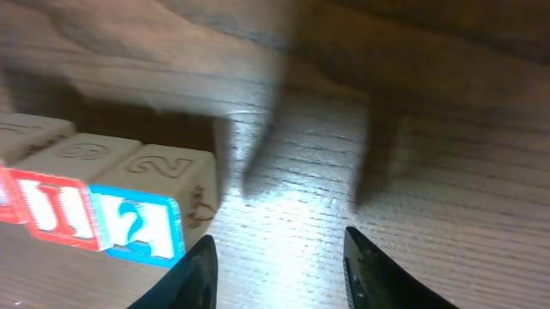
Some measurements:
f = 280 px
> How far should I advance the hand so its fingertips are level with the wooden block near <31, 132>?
21 millimeters in the pointing direction.
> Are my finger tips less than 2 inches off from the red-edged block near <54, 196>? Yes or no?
No.
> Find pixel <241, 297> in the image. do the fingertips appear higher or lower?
In the image, the fingertips appear higher than pixel <241, 297>.
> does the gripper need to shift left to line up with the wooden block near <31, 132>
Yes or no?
Yes.
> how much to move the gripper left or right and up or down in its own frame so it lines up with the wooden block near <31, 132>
Move the gripper 87 millimeters to the left and 36 millimeters up.
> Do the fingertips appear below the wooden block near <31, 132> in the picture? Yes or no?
Yes.
